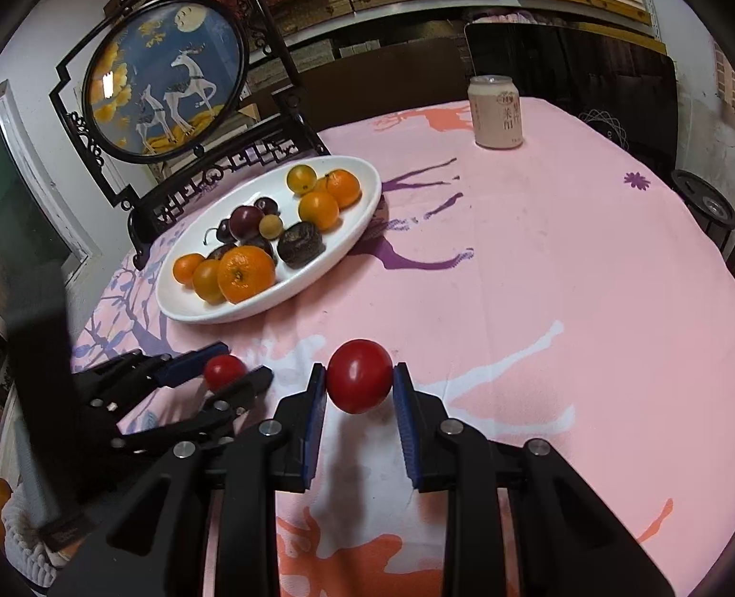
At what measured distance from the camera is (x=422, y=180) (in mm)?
288

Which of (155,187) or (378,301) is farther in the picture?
(155,187)

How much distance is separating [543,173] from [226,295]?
1.039 ft

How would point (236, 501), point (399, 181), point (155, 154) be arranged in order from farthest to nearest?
point (155, 154), point (399, 181), point (236, 501)

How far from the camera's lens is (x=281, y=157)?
451mm

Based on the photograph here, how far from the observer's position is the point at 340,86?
889mm

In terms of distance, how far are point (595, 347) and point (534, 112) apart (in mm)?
449

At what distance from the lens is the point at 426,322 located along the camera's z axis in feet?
0.583

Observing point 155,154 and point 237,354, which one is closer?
point 237,354

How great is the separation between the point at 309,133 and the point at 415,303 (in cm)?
35.6

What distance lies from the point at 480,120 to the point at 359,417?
0.340m

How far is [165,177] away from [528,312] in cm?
163.1

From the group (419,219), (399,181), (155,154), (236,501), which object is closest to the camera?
(236,501)

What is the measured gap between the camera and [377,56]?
0.787m

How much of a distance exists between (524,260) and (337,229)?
0.161 meters

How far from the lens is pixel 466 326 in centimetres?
16.7

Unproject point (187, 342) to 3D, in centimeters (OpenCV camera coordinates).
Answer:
(-16.4, 4.0, 23.0)

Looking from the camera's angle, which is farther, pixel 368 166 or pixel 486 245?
pixel 368 166

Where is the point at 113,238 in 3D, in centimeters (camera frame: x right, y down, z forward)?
(-117.4, -27.7, 95.3)

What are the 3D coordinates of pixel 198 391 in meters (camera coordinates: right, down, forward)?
(-0.129, 0.071, 0.190)

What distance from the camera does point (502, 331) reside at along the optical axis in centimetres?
15.6

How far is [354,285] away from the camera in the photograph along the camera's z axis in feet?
0.712

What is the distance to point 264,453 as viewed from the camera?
66 mm
